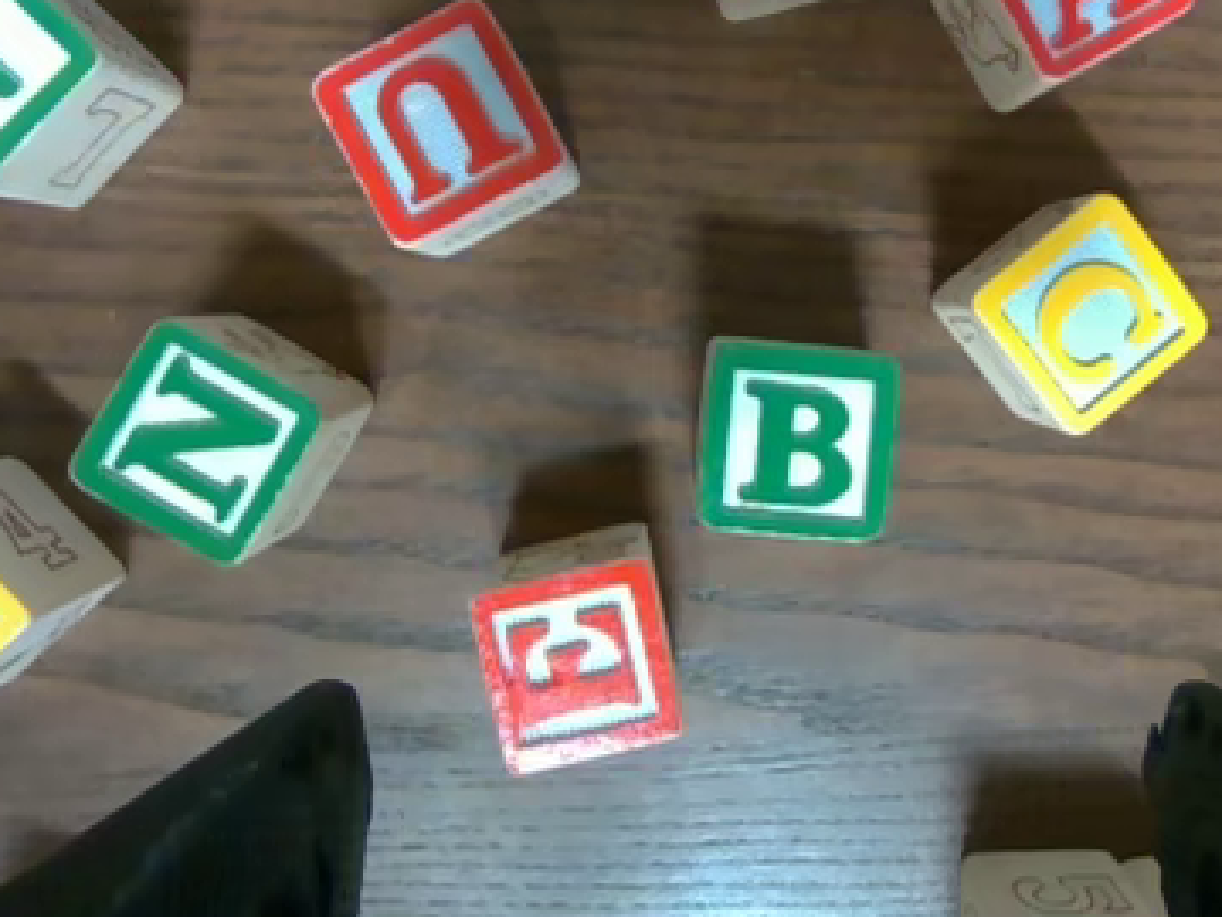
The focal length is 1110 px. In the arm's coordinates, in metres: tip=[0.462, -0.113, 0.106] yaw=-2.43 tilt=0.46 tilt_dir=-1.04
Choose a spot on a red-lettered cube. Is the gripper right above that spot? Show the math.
Red-lettered cube: pixel (575, 657)
Where the gripper would land: (693, 534)
Error right in the picture ≈ -0.020 m
Error up in the picture ≈ -0.014 m
Picture right, in the arm's axes = (cos(yaw), sin(yaw)) = (cos(-2.43), sin(-2.43)) = (-0.757, -0.653)
Picture up, in the arm's axes = (-sin(yaw), cos(yaw)) = (0.653, -0.757)
Move = error right × picture right + error up × picture up = -0.020 × (-0.757, -0.653) + (-0.014) × (0.653, -0.757) = (0.006, 0.024) m
Goal = tip + move = (0.462, -0.113) + (0.006, 0.024) = (0.468, -0.089) m
Length of the move = √(0.006² + 0.024²) = 0.025 m
Lined up (within 0.02 m)? 0.025 ≥ 0.02, so no
